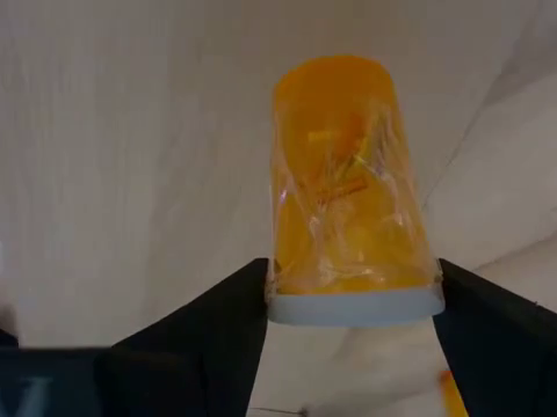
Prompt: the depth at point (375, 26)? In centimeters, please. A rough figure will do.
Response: The camera is 13 cm from point (375, 26).

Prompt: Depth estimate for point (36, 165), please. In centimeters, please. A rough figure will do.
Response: About 18 cm from the camera.

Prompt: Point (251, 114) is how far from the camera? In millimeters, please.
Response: Looks like 156 mm.

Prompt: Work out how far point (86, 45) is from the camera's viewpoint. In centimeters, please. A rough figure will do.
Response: 14 cm from the camera.

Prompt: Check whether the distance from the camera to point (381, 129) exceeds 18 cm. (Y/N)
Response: N

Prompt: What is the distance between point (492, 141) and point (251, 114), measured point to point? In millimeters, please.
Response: About 140 mm.

